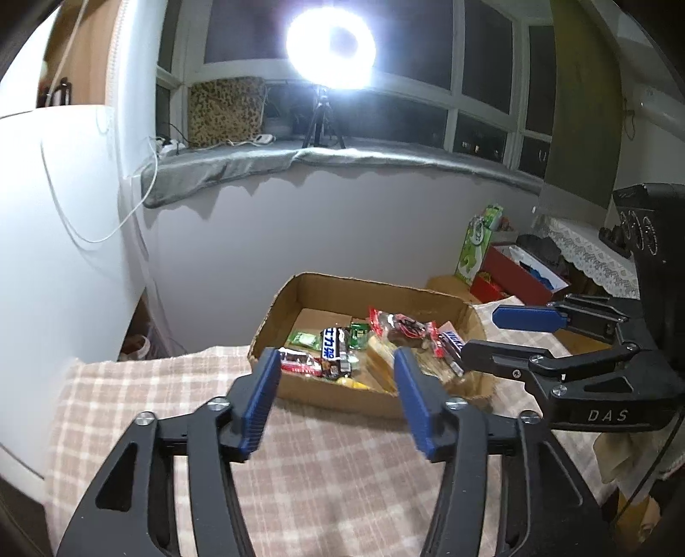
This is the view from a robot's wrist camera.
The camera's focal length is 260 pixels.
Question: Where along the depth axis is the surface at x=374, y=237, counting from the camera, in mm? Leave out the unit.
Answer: 794

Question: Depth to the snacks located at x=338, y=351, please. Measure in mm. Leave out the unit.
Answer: 304

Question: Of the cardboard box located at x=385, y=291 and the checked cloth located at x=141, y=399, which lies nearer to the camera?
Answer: checked cloth

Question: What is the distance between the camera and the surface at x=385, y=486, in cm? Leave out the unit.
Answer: 19.4

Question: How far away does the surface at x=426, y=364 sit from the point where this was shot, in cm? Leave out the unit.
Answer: 27.7

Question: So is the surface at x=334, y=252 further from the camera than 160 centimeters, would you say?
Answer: no

